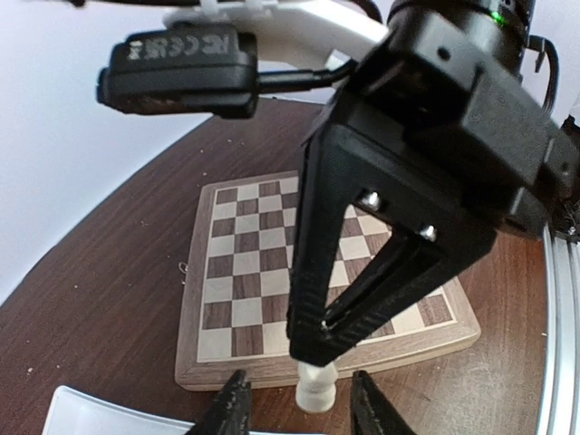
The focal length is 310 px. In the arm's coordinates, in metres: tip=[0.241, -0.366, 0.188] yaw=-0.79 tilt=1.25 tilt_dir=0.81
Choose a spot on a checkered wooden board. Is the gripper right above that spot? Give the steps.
Checkered wooden board: pixel (232, 328)
Where the gripper would land: (307, 402)
Offset right in the picture ≈ -0.079 m
Offset up in the picture ≈ 0.102 m
Picture right, in the arm's axes = (cos(yaw), sin(yaw)) = (cos(-0.79), sin(-0.79)) = (0.704, -0.710)
Picture up, in the arm's axes = (-sin(yaw), cos(yaw)) = (0.710, 0.704)
Move = offset right * picture right + offset up * picture up = -0.079 * (0.704, -0.710) + 0.102 * (0.710, 0.704) = (0.017, 0.128) m
Goal = tip + move = (0.241, -0.366) + (0.017, 0.128) = (0.258, -0.238) m
Length of the move = sqrt(0.017^2 + 0.128^2) = 0.129 m
Lined up (within 0.02 m)? 0.129 >= 0.02, so no
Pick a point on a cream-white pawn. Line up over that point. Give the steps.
Cream-white pawn: pixel (314, 389)
Where the gripper would land: (307, 402)
Offset right in the picture ≈ 0.004 m
Offset up in the picture ≈ 0.005 m
Picture right, in the arm's axes = (cos(yaw), sin(yaw)) = (cos(-0.79), sin(-0.79)) = (0.704, -0.710)
Picture up, in the arm's axes = (-sin(yaw), cos(yaw)) = (0.710, 0.704)
Move = offset right * picture right + offset up * picture up = 0.004 * (0.704, -0.710) + 0.005 * (0.710, 0.704) = (0.006, 0.001) m
Goal = tip + move = (0.241, -0.366) + (0.006, 0.001) = (0.247, -0.365) m
Length of the move = sqrt(0.006^2 + 0.001^2) = 0.006 m
Lined up before the move (within 0.02 m)? 0.006 < 0.02, so yes
